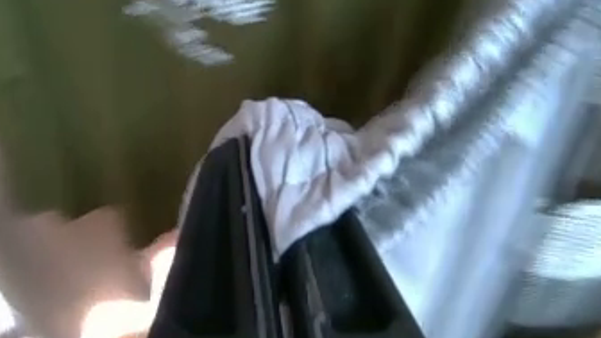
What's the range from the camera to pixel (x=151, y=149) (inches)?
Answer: 24.2
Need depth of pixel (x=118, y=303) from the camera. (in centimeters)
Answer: 92.8
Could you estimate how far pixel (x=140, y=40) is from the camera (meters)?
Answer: 0.498
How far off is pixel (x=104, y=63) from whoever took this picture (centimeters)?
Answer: 52.9
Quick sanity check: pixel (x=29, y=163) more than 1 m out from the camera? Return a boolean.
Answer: False
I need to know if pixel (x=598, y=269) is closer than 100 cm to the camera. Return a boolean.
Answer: True
